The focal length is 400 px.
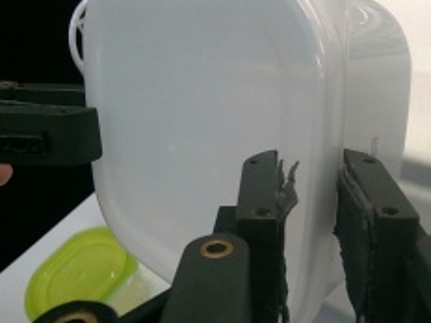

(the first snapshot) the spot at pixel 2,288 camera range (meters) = 0.510
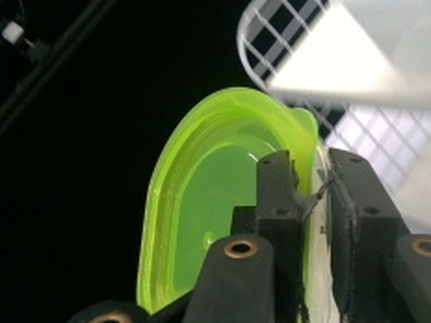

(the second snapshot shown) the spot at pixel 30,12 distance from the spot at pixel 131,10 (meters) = 0.232
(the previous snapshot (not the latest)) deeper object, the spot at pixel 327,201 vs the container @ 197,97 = container @ 197,97
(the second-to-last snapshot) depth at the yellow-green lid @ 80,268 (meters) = 0.394
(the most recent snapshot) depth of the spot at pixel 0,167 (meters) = 1.048
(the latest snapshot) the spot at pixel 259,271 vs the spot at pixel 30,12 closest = spot at pixel 259,271
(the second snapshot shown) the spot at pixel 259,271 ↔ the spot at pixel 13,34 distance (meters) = 1.126
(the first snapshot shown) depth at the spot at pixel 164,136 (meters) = 0.169
